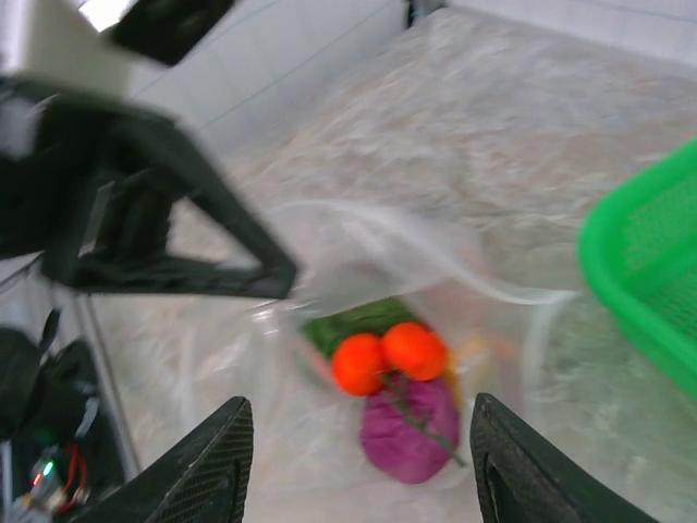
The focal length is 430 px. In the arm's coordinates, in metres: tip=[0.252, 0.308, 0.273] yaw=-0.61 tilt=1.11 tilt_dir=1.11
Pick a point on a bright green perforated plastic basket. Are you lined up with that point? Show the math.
Bright green perforated plastic basket: at (637, 251)
Spot straight below the gripper: below the image
Gap right in the image ≈ 0.162 m
Gap up in the image ≈ 0.179 m
Image right, in the arm's axes = (cos(yaw), sin(yaw)) = (cos(-0.61), sin(-0.61)) = (0.820, -0.573)
Image up, in the arm's axes = (-sin(yaw), cos(yaw)) = (0.573, 0.820)
Move = gap right * image right + gap up * image up = 0.162 * (0.820, -0.573) + 0.179 * (0.573, 0.820) = (0.235, 0.054) m
Target = tip + move = (0.252, 0.308) + (0.235, 0.054) = (0.487, 0.362) m
Distance to move = sqrt(0.235^2 + 0.054^2) = 0.241 m
Lined up (within 0.02 m)? 0.241 >= 0.02, so no
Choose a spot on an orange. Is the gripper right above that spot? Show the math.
Orange: at (415, 351)
Spot straight below the gripper: below the image
Gap right in the image ≈ -0.011 m
Gap up in the image ≈ 0.087 m
Image right, in the arm's axes = (cos(yaw), sin(yaw)) = (cos(-0.61), sin(-0.61)) = (0.820, -0.573)
Image up, in the arm's axes = (-sin(yaw), cos(yaw)) = (0.573, 0.820)
Move = gap right * image right + gap up * image up = -0.011 * (0.820, -0.573) + 0.087 * (0.573, 0.820) = (0.041, 0.078) m
Target = tip + move = (0.252, 0.308) + (0.041, 0.078) = (0.293, 0.386) m
Distance to move = sqrt(0.041^2 + 0.078^2) = 0.088 m
Lined up (within 0.02 m)? 0.088 >= 0.02, so no
